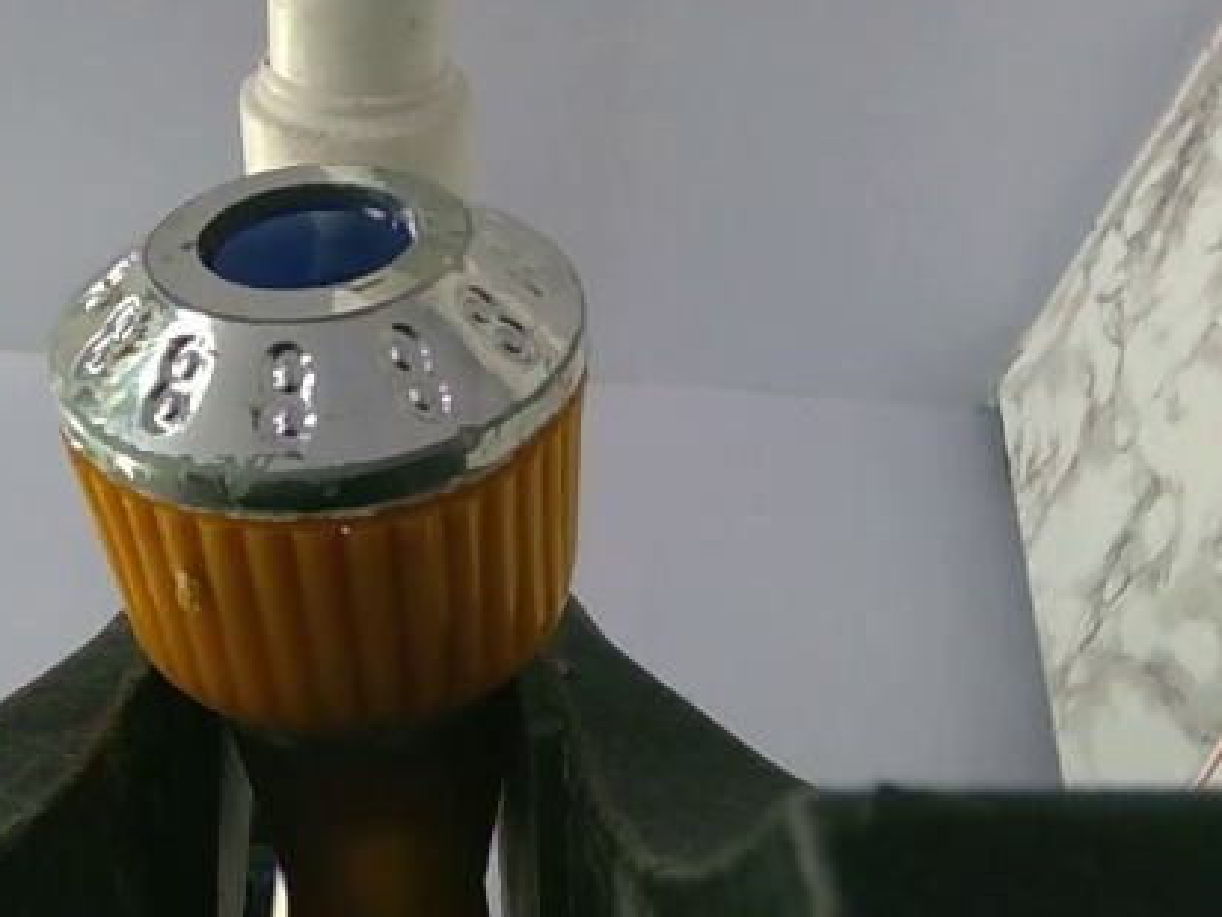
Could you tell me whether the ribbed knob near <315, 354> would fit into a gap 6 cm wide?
yes
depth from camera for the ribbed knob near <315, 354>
roughly 3.4 in
